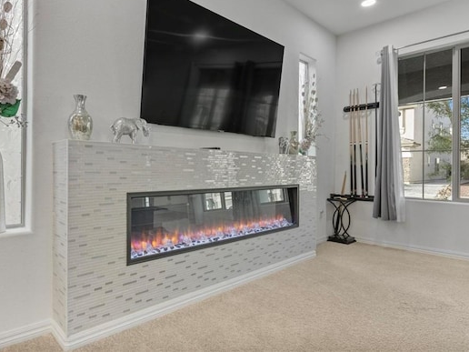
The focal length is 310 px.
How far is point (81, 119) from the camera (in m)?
1.93
